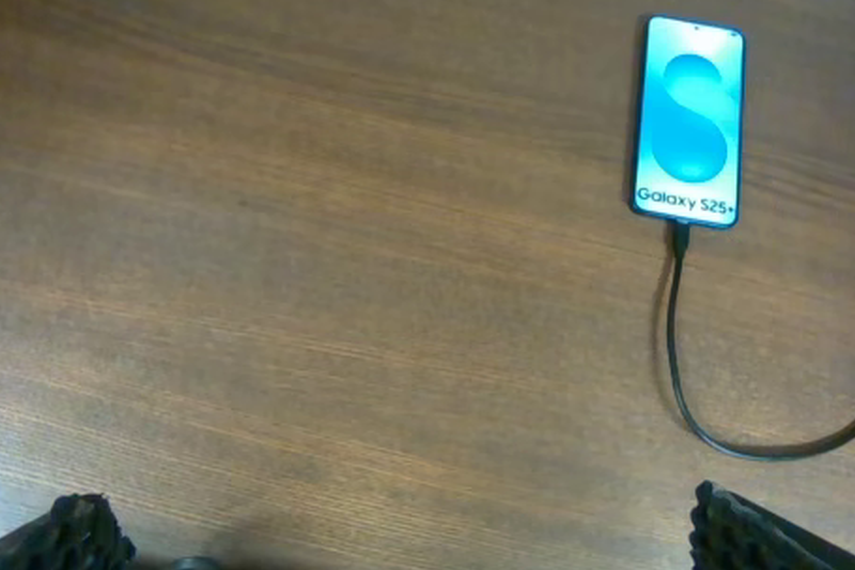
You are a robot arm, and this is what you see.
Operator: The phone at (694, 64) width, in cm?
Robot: ~7.4 cm
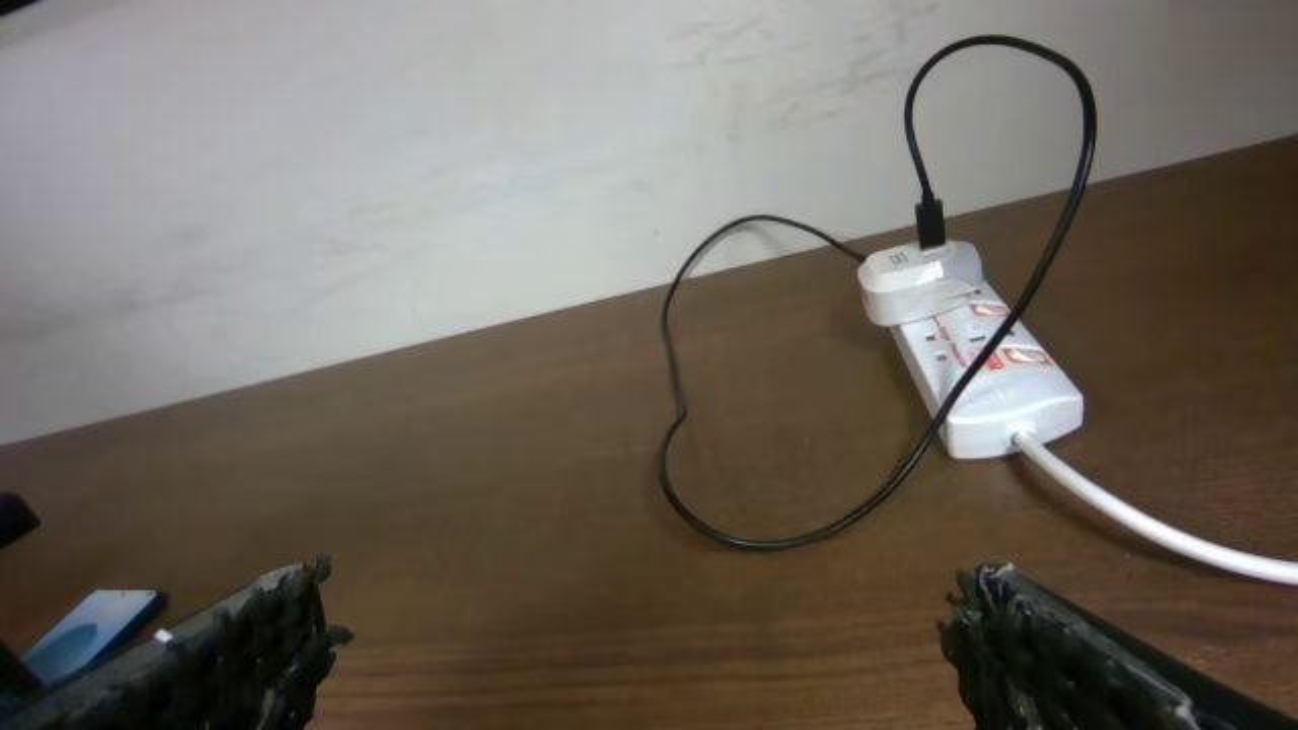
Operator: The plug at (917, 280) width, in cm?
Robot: ~4.6 cm
